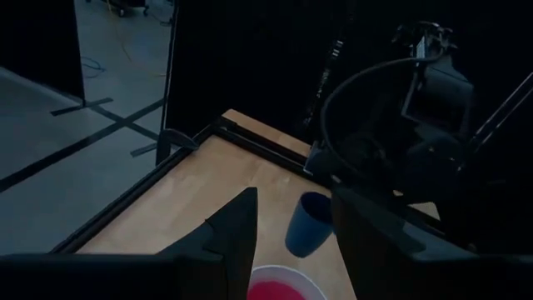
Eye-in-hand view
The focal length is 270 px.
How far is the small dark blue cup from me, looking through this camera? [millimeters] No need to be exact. 442 mm
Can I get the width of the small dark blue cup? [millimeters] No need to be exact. 69 mm
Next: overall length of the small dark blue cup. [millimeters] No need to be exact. 119 mm
